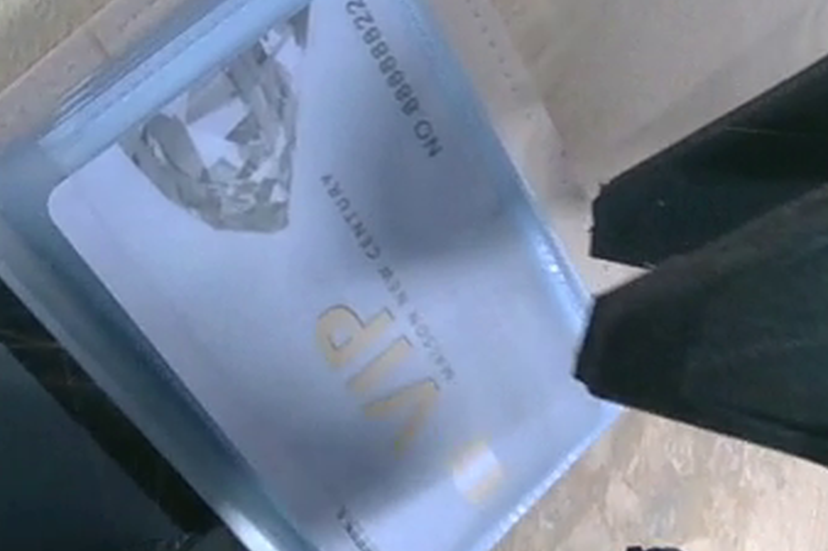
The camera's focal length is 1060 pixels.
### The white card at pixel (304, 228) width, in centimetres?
6.0 centimetres

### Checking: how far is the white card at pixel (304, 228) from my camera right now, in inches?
5.7 inches

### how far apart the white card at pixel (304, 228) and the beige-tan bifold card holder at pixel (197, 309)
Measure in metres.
0.019 metres

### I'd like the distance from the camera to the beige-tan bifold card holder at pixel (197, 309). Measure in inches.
5.5 inches

